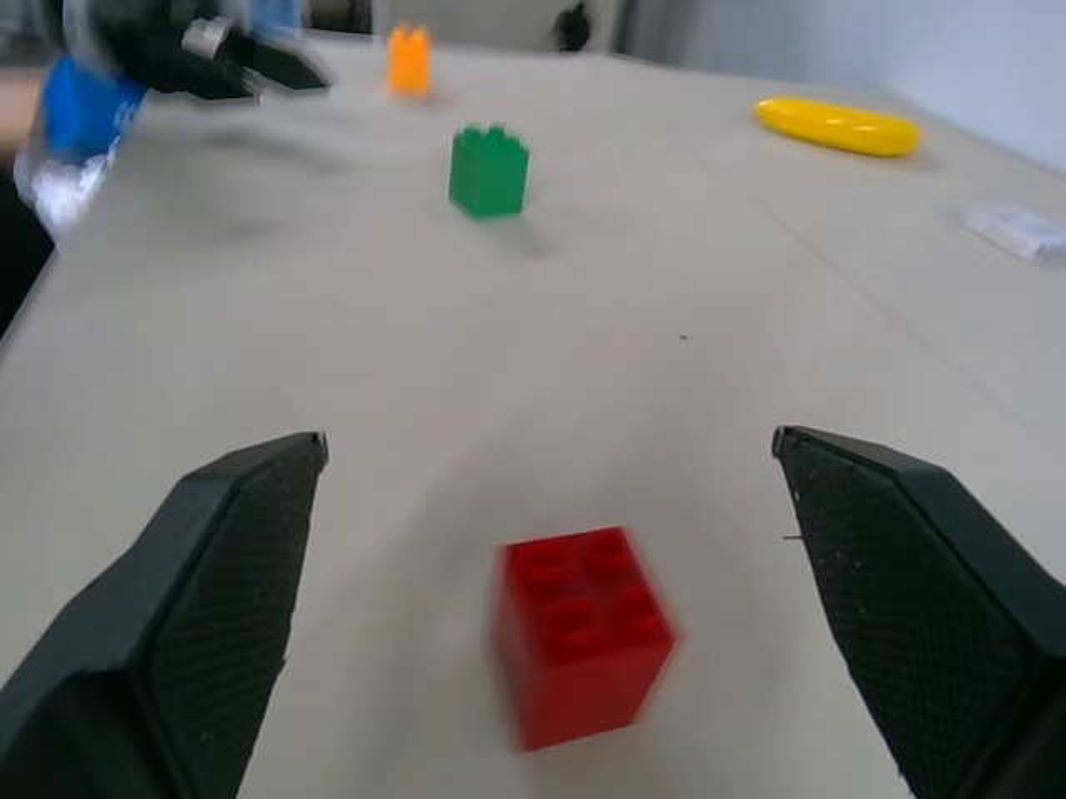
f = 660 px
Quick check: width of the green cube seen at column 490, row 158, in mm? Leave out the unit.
40
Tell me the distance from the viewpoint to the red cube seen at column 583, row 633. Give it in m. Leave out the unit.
0.135
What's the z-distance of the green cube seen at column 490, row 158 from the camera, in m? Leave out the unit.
0.346
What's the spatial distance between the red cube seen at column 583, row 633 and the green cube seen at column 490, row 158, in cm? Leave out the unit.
27.5
